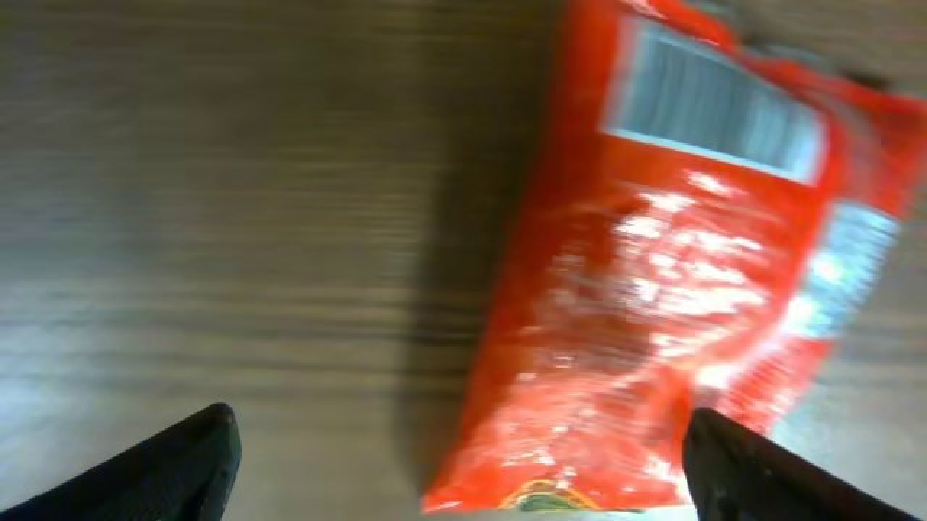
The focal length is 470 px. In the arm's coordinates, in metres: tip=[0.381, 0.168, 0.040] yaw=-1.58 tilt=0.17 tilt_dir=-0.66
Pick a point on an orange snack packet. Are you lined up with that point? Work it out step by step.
Orange snack packet: at (681, 275)
Going straight down, the gripper lands at: (443, 328)
Gap right in the image ≈ 0.055 m
Gap up in the image ≈ 0.026 m
Image right, in the arm's axes = (cos(yaw), sin(yaw)) = (cos(-1.58), sin(-1.58)) = (-0.009, -1.000)
Image up, in the arm's axes = (-sin(yaw), cos(yaw)) = (1.000, -0.009)
Move = gap right × image right + gap up × image up = 0.055 × (-0.009, -1.000) + 0.026 × (1.000, -0.009) = (0.026, -0.055) m
Goal = tip + move = (0.381, 0.168) + (0.026, -0.055) = (0.407, 0.113) m
Distance to move = √(0.026² + (-0.055)²) = 0.061 m
Lined up (within 0.02 m)? 0.061 ≥ 0.02, so no
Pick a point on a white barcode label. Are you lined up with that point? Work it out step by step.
White barcode label: at (710, 109)
Going straight down, the gripper lands at: (443, 328)
Gap right in the image ≈ 0.057 m
Gap up in the image ≈ 0.063 m
Image right, in the arm's axes = (cos(yaw), sin(yaw)) = (cos(-1.58), sin(-1.58)) = (-0.009, -1.000)
Image up, in the arm's axes = (-sin(yaw), cos(yaw)) = (1.000, -0.009)
Move = gap right × image right + gap up × image up = 0.057 × (-0.009, -1.000) + 0.063 × (1.000, -0.009) = (0.062, -0.058) m
Goal = tip + move = (0.381, 0.168) + (0.062, -0.058) = (0.443, 0.110) m
Distance to move = √(0.062² + (-0.058)²) = 0.085 m
Lined up (within 0.02 m)? 0.085 ≥ 0.02, so no
